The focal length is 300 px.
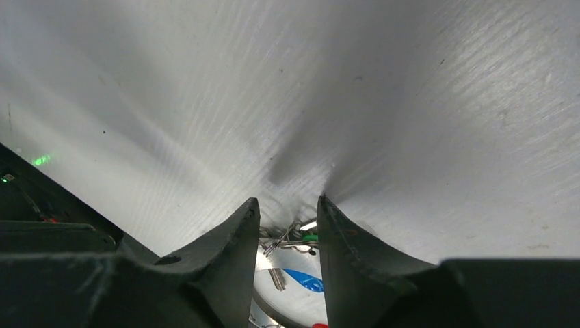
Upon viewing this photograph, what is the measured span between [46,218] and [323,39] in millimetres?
305

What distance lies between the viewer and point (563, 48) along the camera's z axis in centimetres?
8.1

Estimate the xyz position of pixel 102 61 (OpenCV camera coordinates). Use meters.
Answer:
(-0.092, -0.052, 0.144)

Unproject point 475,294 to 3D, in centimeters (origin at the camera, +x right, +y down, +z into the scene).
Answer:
(1.9, 1.3, 3.0)

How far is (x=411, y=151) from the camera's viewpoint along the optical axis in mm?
116

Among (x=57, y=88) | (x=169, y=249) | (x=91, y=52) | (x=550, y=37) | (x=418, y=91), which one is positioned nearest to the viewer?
(x=550, y=37)

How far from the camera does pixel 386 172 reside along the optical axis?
0.411 feet

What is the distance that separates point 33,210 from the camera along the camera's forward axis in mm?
261

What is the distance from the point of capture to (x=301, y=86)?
0.381ft

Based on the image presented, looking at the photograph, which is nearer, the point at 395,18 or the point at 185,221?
the point at 395,18

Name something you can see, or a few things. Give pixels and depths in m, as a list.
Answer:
- blue tag [303,279]: 0.195 m

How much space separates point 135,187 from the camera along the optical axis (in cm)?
20.0

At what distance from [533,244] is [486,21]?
0.308 feet

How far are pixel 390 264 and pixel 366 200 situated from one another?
0.072 meters

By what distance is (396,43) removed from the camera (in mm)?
95

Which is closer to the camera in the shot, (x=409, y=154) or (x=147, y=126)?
(x=409, y=154)

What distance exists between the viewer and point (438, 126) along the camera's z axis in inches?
4.17
